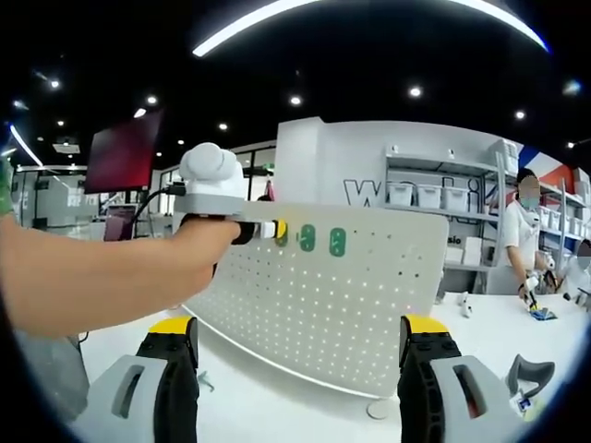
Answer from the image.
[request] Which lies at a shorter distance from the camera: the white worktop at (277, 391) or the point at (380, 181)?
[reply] The white worktop at (277, 391)
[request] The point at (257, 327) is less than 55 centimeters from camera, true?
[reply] Yes
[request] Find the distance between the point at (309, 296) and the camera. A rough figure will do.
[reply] 32 centimeters
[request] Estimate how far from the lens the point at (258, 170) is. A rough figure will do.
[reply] 397 centimeters
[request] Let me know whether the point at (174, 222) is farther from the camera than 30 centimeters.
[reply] Yes
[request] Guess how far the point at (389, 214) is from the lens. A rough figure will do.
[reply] 26 centimeters
